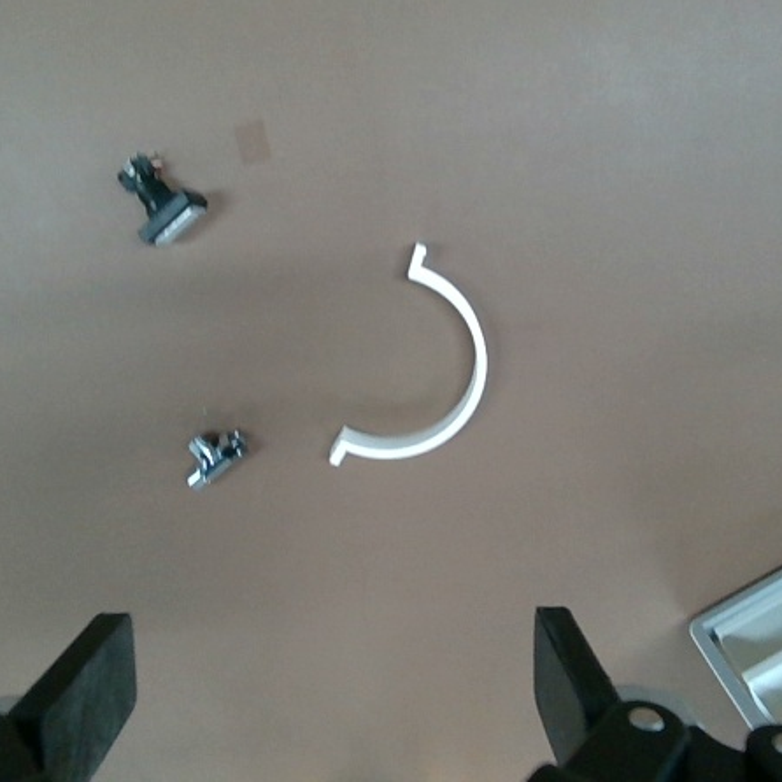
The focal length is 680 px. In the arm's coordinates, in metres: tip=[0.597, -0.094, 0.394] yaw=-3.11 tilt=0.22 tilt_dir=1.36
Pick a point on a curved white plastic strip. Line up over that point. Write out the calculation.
Curved white plastic strip: at (362, 444)
Going straight down, the gripper lands at: (392, 300)
Offset right in the image ~ -0.027 m
Offset up in the image ~ -0.118 m
Image right, in the arm's axes = (cos(yaw), sin(yaw)) = (cos(-3.11), sin(-3.11)) = (-1.000, -0.032)
Image up, in the arm's axes = (-sin(yaw), cos(yaw)) = (0.032, -1.000)
Move = offset right * image right + offset up * image up = -0.027 * (-1.000, -0.032) + (-0.118) * (0.032, -1.000) = (0.023, 0.119) m
New position = tip + move = (0.597, -0.094) + (0.023, 0.119) = (0.620, 0.025) m
Length of the move = sqrt(0.023**2 + 0.119**2) = 0.121 m
Already lined up (within 0.02 m)? 0.121 >= 0.02, so no
